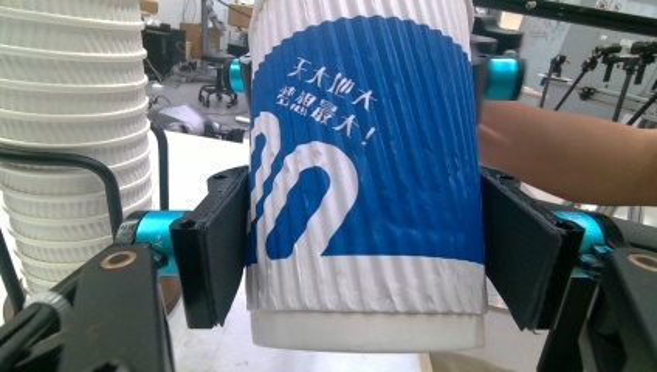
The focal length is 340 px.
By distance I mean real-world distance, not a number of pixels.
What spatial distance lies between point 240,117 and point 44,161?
9.355 ft

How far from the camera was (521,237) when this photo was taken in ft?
0.256

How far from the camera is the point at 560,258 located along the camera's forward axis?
69mm

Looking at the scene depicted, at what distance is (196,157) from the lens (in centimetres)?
50.4

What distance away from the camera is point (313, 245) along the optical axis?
0.237 feet

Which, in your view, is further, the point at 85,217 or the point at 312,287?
the point at 85,217

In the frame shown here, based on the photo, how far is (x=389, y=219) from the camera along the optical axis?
0.236 feet

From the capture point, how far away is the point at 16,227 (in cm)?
18.4

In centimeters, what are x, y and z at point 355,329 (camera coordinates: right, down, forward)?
(0.5, 2.9, 6.8)

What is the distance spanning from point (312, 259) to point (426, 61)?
0.053 m

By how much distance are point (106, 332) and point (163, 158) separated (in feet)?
0.694

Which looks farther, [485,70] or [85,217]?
[85,217]

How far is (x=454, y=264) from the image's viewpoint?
0.240 ft

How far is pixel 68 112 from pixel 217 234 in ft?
0.461

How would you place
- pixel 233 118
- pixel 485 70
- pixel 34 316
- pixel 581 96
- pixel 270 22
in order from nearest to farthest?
pixel 34 316
pixel 270 22
pixel 485 70
pixel 581 96
pixel 233 118

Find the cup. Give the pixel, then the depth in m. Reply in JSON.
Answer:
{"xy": [364, 155], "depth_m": 0.075}

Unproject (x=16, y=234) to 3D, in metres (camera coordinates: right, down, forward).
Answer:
(-0.174, 0.027, 0.186)

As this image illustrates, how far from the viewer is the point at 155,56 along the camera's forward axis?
3.417 m
